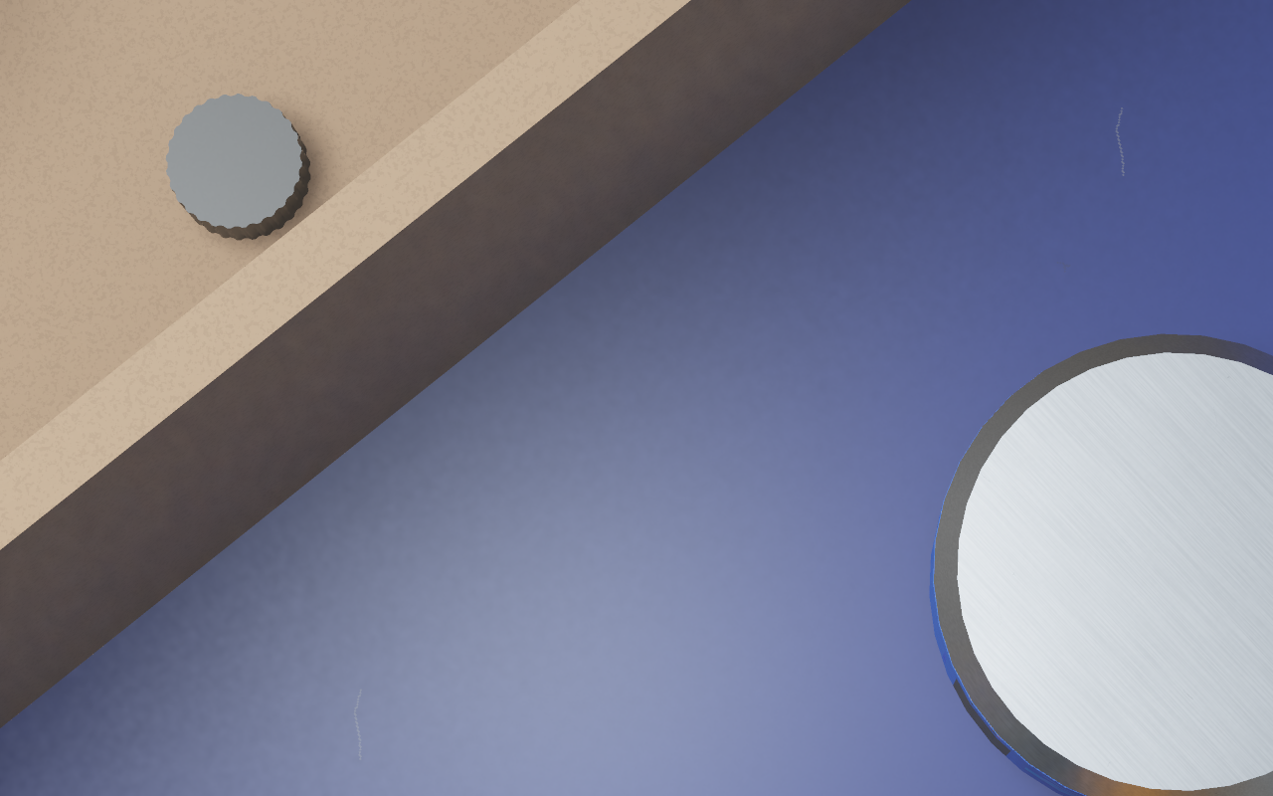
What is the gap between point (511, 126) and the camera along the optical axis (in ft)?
1.92

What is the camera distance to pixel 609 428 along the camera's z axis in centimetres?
69.9

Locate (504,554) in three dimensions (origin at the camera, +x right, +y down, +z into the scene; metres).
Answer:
(-0.025, 0.029, 0.697)

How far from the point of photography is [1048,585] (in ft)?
2.15

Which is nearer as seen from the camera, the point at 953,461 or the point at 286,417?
the point at 286,417

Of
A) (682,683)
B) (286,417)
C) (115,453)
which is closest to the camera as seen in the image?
(115,453)

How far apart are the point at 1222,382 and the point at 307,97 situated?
0.18 meters

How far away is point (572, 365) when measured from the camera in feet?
2.30

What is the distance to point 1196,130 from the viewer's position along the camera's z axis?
0.70m

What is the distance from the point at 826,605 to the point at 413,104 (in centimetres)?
12.2

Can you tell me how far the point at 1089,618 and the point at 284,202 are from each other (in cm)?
16.7

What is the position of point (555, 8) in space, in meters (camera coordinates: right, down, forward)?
(-0.015, -0.074, 0.708)

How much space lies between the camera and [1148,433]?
659 mm

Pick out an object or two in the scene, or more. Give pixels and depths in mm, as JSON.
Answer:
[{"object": "cap", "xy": [238, 166], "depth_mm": 695}]

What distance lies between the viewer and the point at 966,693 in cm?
66.0

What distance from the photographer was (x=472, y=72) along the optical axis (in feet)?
2.32

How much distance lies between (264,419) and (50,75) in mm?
115

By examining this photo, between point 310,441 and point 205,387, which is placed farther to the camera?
point 310,441
